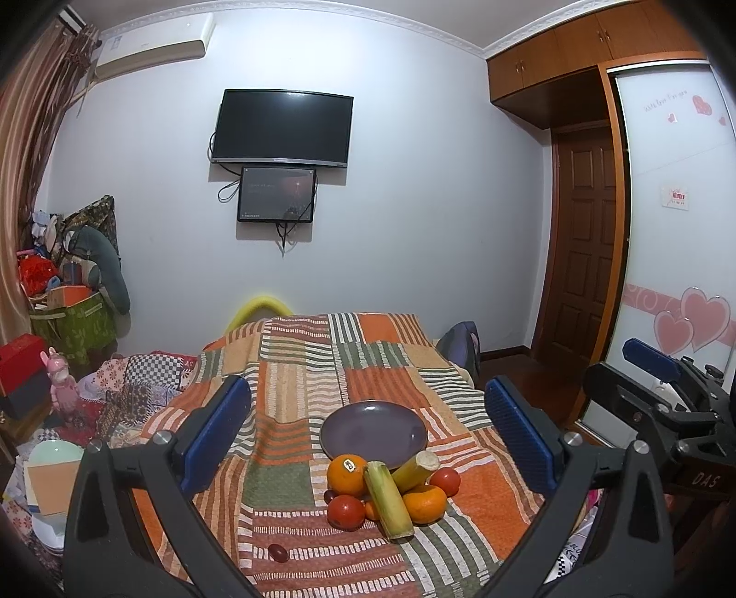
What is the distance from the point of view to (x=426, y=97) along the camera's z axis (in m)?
1.482

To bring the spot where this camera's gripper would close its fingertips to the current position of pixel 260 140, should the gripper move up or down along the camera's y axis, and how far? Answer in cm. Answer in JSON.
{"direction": "up", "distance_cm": 83.6}

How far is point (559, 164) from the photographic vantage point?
5.782ft

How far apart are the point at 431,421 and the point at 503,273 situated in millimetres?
1761

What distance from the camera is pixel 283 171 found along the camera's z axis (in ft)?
4.239

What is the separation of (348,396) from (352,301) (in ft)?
3.516

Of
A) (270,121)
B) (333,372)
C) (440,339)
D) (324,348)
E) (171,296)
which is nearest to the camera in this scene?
(333,372)

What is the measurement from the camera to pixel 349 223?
5.068 ft

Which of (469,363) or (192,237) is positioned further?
(469,363)

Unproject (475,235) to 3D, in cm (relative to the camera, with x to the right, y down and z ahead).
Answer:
(72.8, -42.0, 182.3)

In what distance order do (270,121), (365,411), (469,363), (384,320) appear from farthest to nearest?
1. (469,363)
2. (270,121)
3. (384,320)
4. (365,411)

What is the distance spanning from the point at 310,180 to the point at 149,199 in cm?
93.1

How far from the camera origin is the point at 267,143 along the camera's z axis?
1232 millimetres

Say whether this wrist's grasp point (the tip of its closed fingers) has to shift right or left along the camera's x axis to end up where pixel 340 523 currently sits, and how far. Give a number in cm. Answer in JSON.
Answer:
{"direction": "left", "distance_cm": 3.7}

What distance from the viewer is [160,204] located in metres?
1.173

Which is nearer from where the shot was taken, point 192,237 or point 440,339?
point 192,237

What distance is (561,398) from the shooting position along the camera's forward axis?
5.193 feet

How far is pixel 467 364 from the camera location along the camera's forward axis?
1.639m

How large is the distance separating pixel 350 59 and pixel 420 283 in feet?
4.975

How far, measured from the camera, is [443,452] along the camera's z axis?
1.444ft

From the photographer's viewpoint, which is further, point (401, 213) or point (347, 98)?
point (401, 213)

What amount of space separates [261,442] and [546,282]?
2.340 metres

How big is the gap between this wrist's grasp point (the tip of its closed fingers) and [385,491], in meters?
0.262

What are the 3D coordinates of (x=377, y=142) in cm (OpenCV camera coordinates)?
(4.9, -89.7, 147.4)

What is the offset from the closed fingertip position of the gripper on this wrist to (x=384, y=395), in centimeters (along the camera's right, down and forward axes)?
(3.5, 19.0, 48.9)

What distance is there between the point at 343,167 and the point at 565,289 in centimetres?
184.9

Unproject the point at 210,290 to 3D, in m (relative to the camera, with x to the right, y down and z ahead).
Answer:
(-0.872, -0.033, 1.383)
